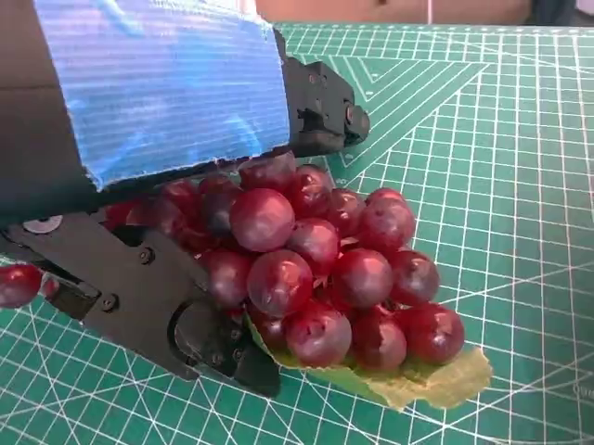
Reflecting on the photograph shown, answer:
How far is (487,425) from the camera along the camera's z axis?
0.137 meters

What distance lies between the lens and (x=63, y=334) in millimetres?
196

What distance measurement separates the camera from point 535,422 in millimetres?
135

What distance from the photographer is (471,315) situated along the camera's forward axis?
159 millimetres

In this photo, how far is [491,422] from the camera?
13.7 centimetres

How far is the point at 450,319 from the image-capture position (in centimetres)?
12.4

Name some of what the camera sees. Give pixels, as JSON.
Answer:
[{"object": "grapes", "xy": [316, 273]}]

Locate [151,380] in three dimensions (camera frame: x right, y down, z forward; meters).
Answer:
(-0.069, 0.075, 0.173)

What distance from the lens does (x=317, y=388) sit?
0.516 feet

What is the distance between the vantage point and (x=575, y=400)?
0.137 meters
